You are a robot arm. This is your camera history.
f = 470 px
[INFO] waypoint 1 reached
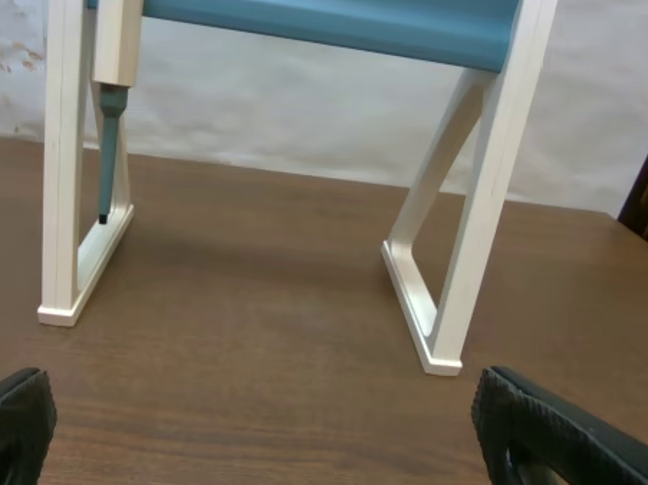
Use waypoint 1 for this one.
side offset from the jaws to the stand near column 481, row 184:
5.5 inches to the right
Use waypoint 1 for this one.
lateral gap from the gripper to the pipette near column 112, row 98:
3.5 inches to the left
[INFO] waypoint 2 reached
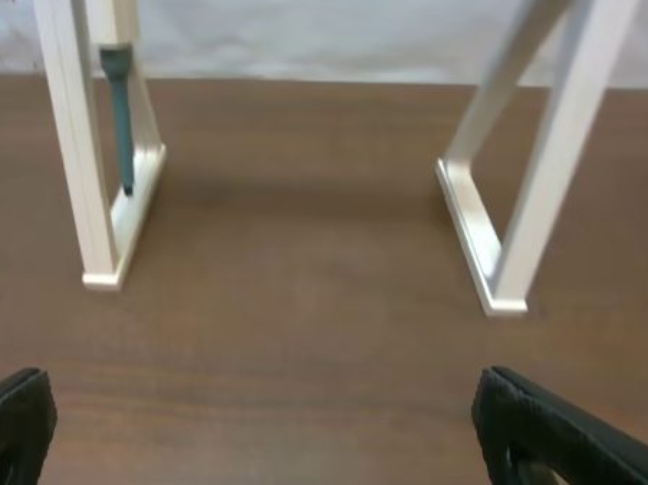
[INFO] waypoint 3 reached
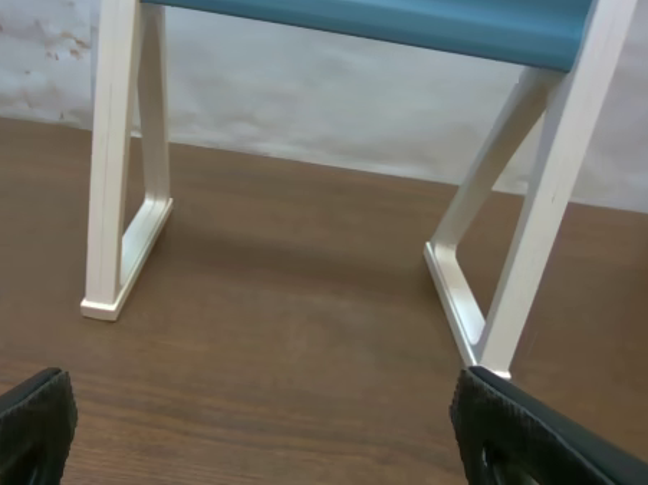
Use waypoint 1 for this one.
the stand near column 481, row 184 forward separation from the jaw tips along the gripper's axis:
8.5 inches
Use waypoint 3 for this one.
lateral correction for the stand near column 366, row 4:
right
